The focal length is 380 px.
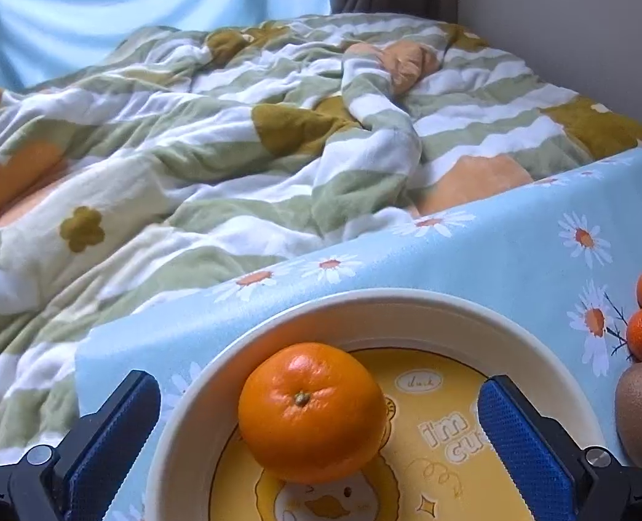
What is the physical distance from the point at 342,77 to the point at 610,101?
2.430ft

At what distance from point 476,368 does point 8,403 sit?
19.69 inches

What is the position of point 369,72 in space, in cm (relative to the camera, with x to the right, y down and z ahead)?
(8.9, -34.6, 63.5)

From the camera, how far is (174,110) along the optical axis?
606 millimetres

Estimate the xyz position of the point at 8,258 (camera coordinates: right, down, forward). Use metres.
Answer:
(-0.438, -0.004, 0.398)

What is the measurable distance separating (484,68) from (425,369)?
2.871ft

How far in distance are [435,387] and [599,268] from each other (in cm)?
17.0

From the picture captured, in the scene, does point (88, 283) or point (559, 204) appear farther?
point (88, 283)

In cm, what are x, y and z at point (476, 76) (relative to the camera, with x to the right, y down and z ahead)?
(36.4, -43.4, 76.3)

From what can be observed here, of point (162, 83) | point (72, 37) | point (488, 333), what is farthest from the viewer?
point (72, 37)

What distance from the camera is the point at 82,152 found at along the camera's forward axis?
22.30 inches

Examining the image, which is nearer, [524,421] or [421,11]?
[524,421]

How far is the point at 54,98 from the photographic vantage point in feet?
1.642

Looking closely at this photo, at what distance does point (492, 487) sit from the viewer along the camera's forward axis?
142 mm

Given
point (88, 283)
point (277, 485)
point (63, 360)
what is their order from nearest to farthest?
point (277, 485) < point (63, 360) < point (88, 283)

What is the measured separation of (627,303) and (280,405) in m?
0.253

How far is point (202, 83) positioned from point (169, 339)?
0.741 meters

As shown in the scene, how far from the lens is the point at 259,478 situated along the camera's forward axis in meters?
0.148

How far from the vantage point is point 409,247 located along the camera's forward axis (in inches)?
9.37

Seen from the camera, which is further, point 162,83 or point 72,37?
point 72,37

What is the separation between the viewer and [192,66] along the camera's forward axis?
0.768 metres

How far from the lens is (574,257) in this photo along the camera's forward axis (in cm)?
23.4

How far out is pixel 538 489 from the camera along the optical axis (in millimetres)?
67
